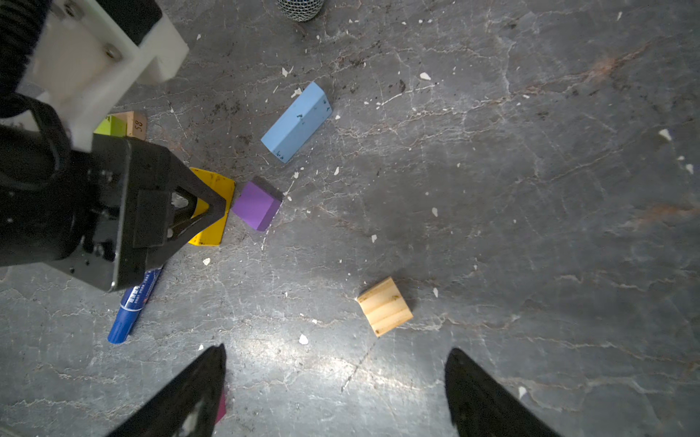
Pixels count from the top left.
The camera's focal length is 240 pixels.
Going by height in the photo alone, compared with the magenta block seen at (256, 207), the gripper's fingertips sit lower.
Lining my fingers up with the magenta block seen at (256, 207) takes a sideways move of 0.064 m to the left.
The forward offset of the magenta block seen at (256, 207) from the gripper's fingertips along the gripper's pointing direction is 0.126 m.
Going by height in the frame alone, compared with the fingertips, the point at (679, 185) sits higher.
